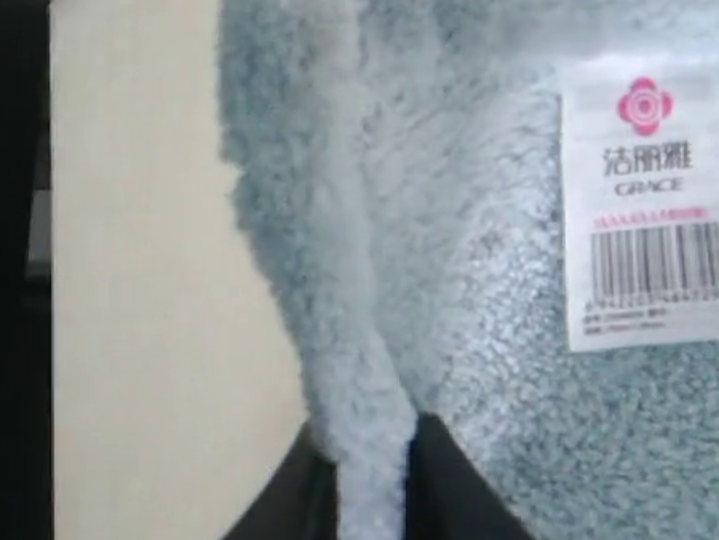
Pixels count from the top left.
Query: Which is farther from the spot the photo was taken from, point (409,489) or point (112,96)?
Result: That's point (112,96).
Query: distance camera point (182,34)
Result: I'd say 245 mm.
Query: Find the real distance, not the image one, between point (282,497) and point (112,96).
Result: Straight line: 188 mm.
